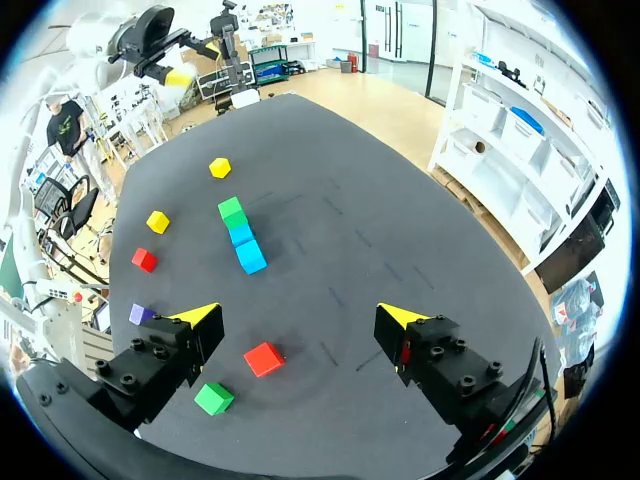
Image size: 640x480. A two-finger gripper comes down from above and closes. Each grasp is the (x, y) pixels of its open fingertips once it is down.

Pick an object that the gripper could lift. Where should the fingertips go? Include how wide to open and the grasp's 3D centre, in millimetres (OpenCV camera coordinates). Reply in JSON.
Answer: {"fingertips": [[141, 274], [153, 251]], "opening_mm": 48, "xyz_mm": [-282, 53, 295]}

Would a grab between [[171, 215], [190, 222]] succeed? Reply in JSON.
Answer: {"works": false, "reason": "misses"}

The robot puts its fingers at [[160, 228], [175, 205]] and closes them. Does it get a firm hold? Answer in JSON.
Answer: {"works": false, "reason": "finger_hits_object"}

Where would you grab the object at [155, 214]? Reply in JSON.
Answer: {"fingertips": [[155, 236], [169, 216]]}

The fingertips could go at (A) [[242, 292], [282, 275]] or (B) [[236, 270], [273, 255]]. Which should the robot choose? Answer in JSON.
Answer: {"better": "B", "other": "misses"}

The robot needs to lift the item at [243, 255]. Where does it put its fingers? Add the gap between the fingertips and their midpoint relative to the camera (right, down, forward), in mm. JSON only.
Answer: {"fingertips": [[237, 267], [270, 252]], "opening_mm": 52, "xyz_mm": [-73, 38, 285]}

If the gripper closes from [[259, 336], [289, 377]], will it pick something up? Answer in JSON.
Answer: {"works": true}

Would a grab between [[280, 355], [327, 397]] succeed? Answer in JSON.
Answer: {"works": false, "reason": "finger_hits_object"}

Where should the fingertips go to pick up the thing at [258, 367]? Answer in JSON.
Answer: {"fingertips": [[249, 371], [286, 348]]}

